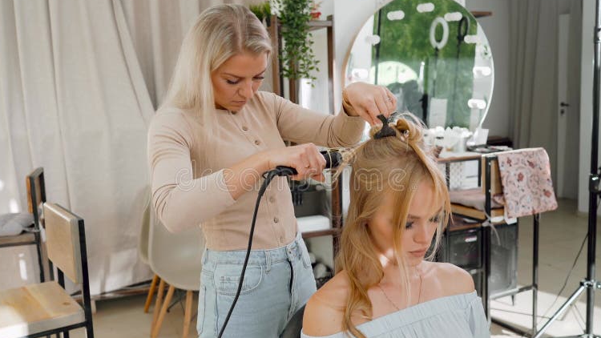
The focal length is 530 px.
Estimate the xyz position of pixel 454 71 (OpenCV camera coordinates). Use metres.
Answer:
(0.91, -0.57, 3.11)

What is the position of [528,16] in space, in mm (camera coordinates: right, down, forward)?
(2290, -1534, 5328)

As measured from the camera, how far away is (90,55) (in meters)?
2.81

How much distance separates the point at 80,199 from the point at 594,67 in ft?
8.56

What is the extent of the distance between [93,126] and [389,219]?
7.21 ft

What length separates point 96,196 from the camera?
2921mm

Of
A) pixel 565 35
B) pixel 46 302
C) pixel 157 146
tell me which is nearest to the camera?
pixel 157 146

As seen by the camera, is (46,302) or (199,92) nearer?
(199,92)

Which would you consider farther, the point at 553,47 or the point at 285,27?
the point at 553,47

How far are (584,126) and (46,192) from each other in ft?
14.4

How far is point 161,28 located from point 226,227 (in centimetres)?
213

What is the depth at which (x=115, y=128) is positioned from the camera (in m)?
2.91

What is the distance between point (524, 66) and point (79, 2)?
172 inches

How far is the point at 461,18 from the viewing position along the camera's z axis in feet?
10.1

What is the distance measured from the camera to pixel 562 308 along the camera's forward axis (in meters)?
2.43

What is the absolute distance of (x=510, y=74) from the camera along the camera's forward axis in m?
5.61

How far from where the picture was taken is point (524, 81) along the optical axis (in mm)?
5434

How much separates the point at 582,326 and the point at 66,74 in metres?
2.94

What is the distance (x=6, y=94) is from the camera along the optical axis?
2.72 meters

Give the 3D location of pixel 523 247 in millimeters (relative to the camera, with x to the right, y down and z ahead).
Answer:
(1658, 587, 3943)

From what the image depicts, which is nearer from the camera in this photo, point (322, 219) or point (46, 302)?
point (46, 302)

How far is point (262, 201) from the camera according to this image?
46.9 inches

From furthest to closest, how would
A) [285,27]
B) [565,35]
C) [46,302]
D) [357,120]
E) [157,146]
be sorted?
[565,35] → [285,27] → [46,302] → [357,120] → [157,146]
